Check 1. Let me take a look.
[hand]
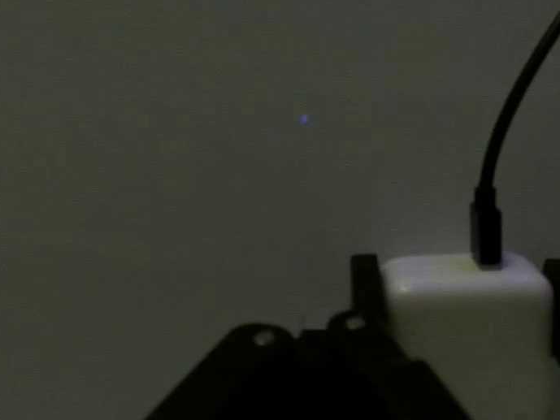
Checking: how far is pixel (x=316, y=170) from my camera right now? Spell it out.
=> eighteen centimetres
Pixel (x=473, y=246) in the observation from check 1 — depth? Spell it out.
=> sixteen centimetres
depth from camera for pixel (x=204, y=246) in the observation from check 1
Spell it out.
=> eighteen centimetres
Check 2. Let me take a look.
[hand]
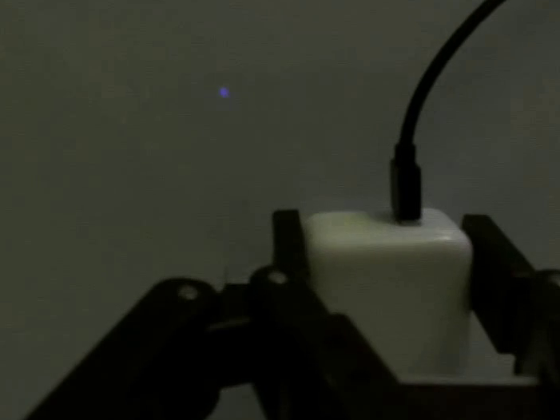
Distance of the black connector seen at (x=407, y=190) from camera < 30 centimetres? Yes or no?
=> yes
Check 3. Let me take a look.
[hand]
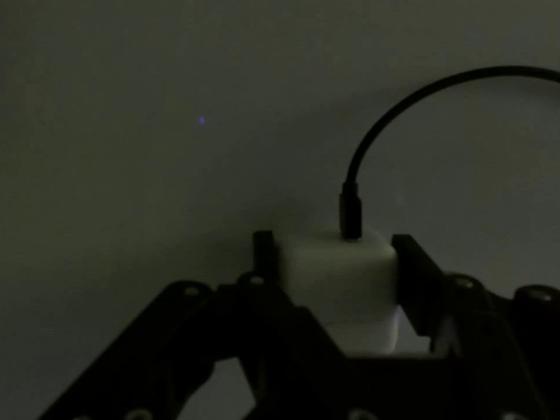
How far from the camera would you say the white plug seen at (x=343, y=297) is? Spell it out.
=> sixteen centimetres
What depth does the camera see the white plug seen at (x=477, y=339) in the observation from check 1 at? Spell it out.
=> fifteen centimetres
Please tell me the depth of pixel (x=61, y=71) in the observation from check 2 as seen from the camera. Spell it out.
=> eighteen centimetres
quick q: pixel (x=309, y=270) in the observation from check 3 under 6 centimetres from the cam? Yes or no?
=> no
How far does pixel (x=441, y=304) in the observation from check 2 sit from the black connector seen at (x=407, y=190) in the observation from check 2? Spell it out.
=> three centimetres
